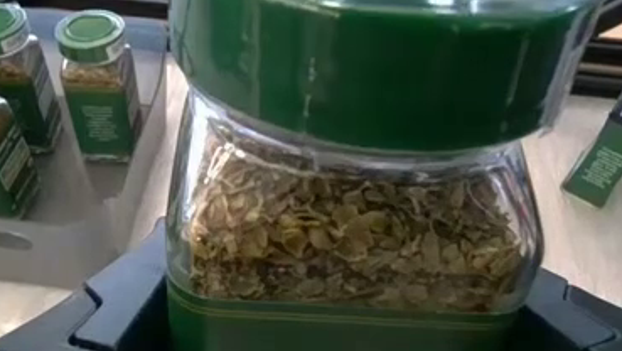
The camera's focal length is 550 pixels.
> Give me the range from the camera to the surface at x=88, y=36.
33.0 centimetres
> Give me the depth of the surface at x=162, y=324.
7.5 centimetres
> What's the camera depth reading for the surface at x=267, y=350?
6.9 centimetres
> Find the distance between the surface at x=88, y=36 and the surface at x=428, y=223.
32.3 centimetres
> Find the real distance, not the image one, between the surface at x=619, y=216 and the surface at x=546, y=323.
41.5 centimetres
